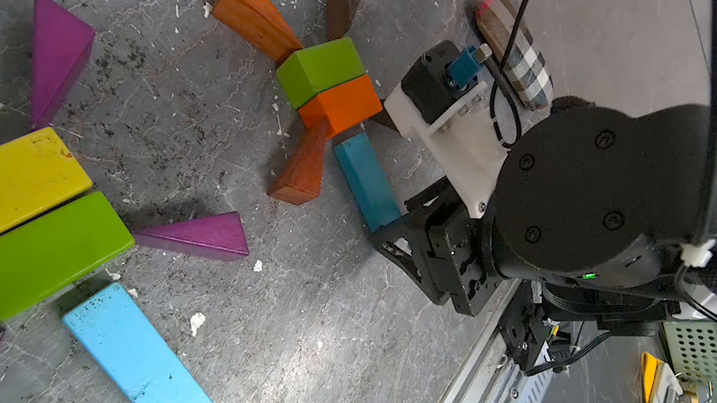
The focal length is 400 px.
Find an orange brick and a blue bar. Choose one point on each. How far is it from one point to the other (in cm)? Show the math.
Orange brick: pixel (349, 103), depth ≈ 30.3 cm
Blue bar: pixel (108, 323), depth ≈ 19.8 cm
Offset in the image plane ≈ 18.2 cm
Depth offset = 30.3 - 19.8 = 10.5 cm
Total distance = √(offset in the image plane² + depth offset²) = √(18.2² + 10.5²) = 21.0 cm
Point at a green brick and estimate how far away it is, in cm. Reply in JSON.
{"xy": [44, 254], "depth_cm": 17.4}
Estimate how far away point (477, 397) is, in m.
0.403
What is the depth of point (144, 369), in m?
0.206
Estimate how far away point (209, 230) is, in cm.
22.2
